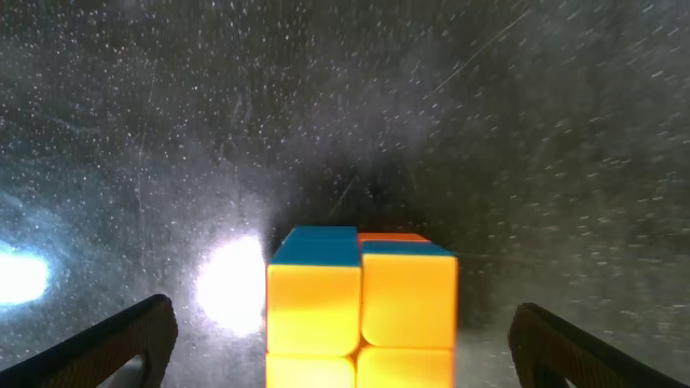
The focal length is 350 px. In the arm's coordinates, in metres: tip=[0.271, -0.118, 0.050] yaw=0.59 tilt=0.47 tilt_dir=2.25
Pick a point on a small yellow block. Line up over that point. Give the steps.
Small yellow block: pixel (293, 371)
Going straight down, the gripper lands at: (344, 305)
Offset right in the image: about -0.012 m
Offset up in the image: about -0.015 m
Image right, in the arm's axes = (cos(yaw), sin(yaw)) = (cos(0.59), sin(0.59)) = (0.831, 0.556)
Image up, in the arm's axes = (-sin(yaw), cos(yaw)) = (-0.556, 0.831)
Move = offset right * image right + offset up * image up = -0.012 * (0.831, 0.556) + (-0.015) * (-0.556, 0.831) = (-0.002, -0.019) m
Goal = tip + move = (0.271, -0.118) + (-0.002, -0.019) = (0.269, -0.137) m
Length of the move = sqrt((-0.002)^2 + (-0.019)^2) = 0.019 m
Already lined up (within 0.02 m)? 0.019 < 0.02, so yes
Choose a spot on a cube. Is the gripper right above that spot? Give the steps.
Cube: pixel (411, 268)
Going straight down, the gripper lands at: (344, 305)
Offset right in the image: about 0.018 m
Offset up in the image: about 0.013 m
Image right, in the arm's axes = (cos(yaw), sin(yaw)) = (cos(0.59), sin(0.59)) = (0.831, 0.556)
Image up, in the arm's axes = (-sin(yaw), cos(yaw)) = (-0.556, 0.831)
Move = offset right * image right + offset up * image up = 0.018 * (0.831, 0.556) + 0.013 * (-0.556, 0.831) = (0.008, 0.021) m
Goal = tip + move = (0.271, -0.118) + (0.008, 0.021) = (0.279, -0.097) m
Length of the move = sqrt(0.008^2 + 0.021^2) = 0.022 m
Lined up (within 0.02 m)? 0.022 >= 0.02, so no
